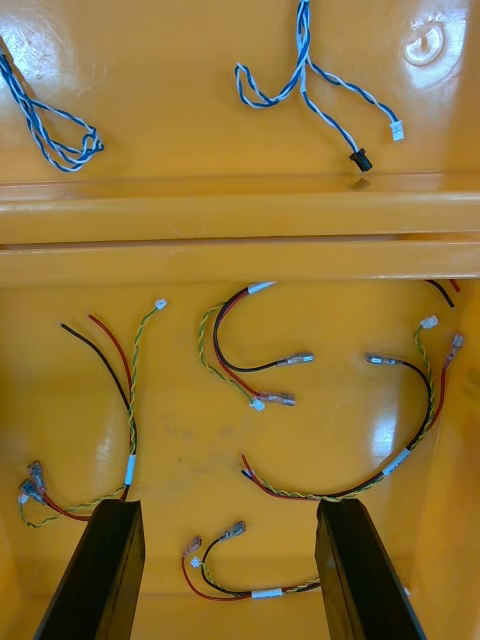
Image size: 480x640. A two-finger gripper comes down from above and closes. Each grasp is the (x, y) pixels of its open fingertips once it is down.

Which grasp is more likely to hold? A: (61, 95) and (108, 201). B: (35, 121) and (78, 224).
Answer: A

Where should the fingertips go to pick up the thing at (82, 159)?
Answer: [[64, 117], [102, 185]]

